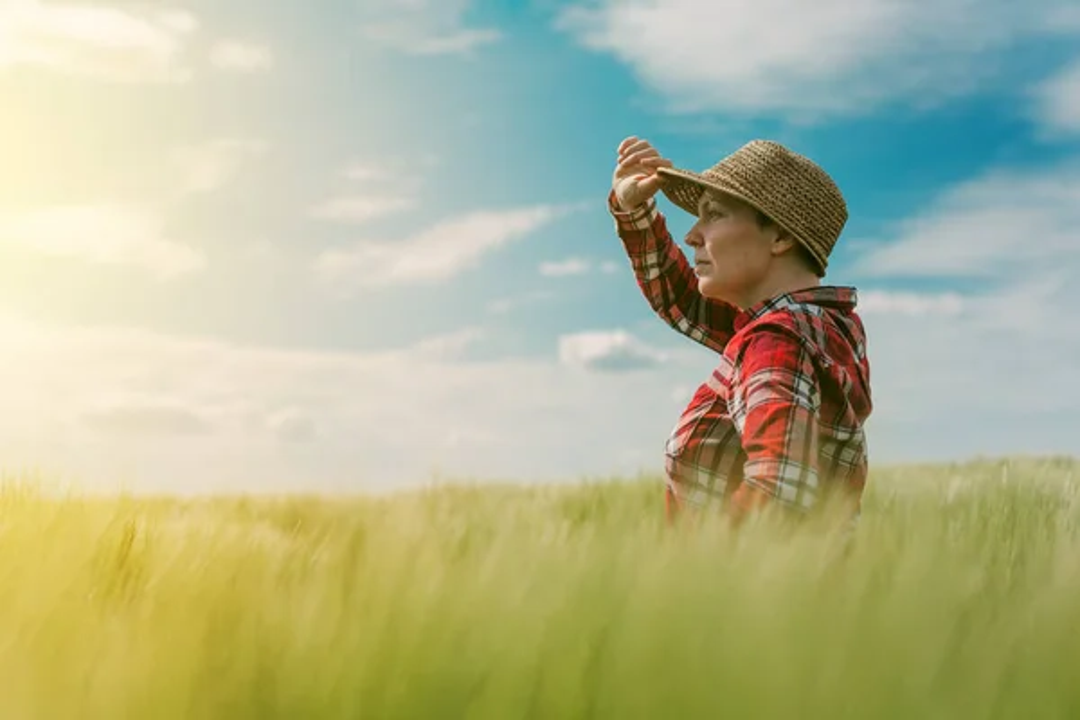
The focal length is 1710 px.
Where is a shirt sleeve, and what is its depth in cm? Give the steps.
Location: (776, 423)
Edge pixels: (773, 328), (782, 506)
Span in the image = √((782 − 773)² + (506 − 328)²) = 178 px
Real span ≈ 24.9 cm
Distance from the camera = focal length × real span ÷ span in the image = 1710 × 24.9 ÷ 178 = 239.2 cm
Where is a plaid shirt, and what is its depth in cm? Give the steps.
Location: (760, 384)
Edge pixels: (612, 193), (854, 513)
Span in the image = √((854 − 612)² + (513 − 193)²) = 401 px
Real span ≈ 59.9 cm
Distance from the camera = focal length × real span ÷ span in the image = 1710 × 59.9 ÷ 401 = 255.4 cm
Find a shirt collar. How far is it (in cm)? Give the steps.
Location: (801, 299)
Edge pixels: (735, 317), (855, 292)
Span in the image = √((855 − 735)² + (317 − 292)²) = 123 px
Real span ≈ 19.1 cm
Distance from the camera = focal length × real span ÷ span in the image = 1710 × 19.1 ÷ 123 = 265.5 cm
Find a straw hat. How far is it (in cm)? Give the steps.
Location: (771, 193)
Edge pixels: (659, 168), (846, 216)
Span in the image = √((846 − 659)² + (216 − 168)²) = 193 px
Real span ≈ 30.7 cm
Distance from the camera = focal length × real span ÷ span in the image = 1710 × 30.7 ÷ 193 = 272.0 cm
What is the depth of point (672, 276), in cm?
313.4
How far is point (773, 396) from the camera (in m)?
2.390
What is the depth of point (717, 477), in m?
2.638
